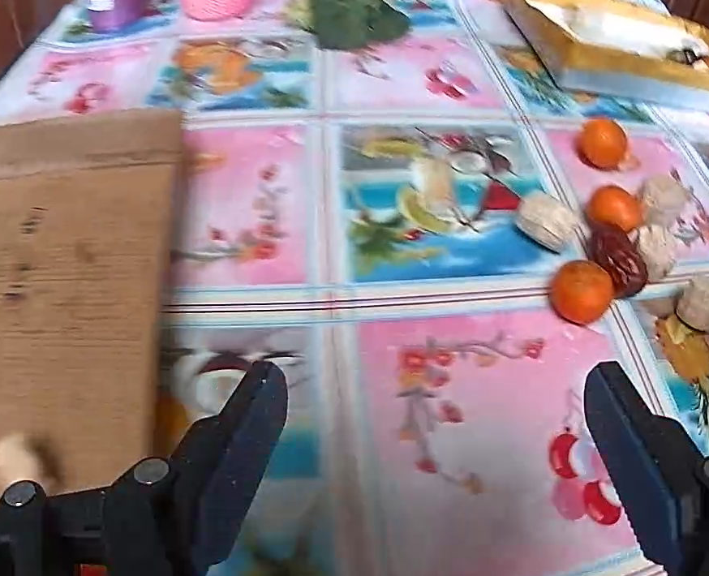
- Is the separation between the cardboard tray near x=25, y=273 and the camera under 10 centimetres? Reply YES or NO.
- NO.
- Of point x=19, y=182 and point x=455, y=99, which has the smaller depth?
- Point x=19, y=182.
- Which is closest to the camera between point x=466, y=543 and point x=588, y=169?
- Point x=466, y=543.
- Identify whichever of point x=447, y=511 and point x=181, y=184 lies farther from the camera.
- Point x=181, y=184.
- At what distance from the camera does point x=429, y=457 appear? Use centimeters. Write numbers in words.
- Nineteen centimetres.
